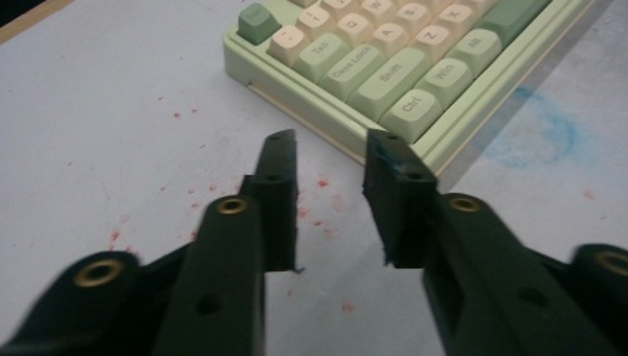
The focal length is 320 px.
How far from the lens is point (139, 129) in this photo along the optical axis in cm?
20.2

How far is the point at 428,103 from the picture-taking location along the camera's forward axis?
13.4 cm

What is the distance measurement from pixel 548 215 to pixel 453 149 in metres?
0.05

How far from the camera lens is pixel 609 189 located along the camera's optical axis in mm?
131

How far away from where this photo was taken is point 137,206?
171 mm

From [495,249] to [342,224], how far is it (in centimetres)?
8.5

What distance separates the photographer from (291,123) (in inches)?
7.14

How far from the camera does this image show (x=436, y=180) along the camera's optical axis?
0.08m

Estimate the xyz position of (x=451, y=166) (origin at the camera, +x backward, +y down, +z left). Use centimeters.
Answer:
(-14.9, -0.5, -6.4)

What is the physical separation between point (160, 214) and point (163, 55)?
13.6 cm

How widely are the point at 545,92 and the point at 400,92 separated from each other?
7.9 centimetres

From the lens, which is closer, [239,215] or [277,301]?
[239,215]

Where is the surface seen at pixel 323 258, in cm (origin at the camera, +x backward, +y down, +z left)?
(-13.9, 3.5, -0.5)

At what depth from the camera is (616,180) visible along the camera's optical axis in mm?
132

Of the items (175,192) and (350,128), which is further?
(175,192)

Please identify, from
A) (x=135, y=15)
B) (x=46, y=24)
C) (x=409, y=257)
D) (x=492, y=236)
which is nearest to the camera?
(x=492, y=236)

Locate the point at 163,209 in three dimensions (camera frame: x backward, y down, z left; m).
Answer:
(-0.167, 0.017, 0.078)

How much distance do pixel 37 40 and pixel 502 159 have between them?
0.38 m

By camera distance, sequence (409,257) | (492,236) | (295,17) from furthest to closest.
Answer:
(295,17) > (409,257) > (492,236)

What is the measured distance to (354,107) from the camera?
0.15m

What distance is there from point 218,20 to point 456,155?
0.677ft

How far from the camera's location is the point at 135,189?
17.7 centimetres
